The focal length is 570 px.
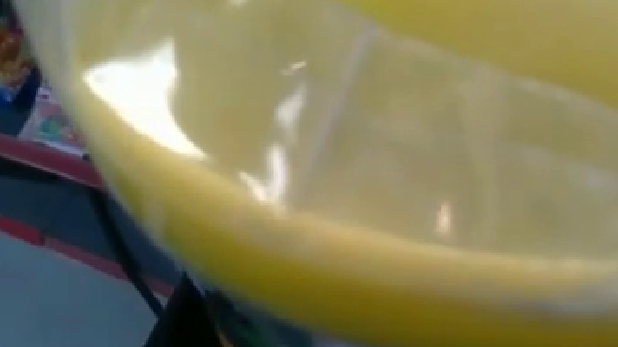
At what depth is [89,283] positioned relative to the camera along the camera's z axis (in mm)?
1304

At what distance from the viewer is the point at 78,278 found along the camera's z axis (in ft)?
4.32

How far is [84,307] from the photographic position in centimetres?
128.3

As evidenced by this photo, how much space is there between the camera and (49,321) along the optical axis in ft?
4.22
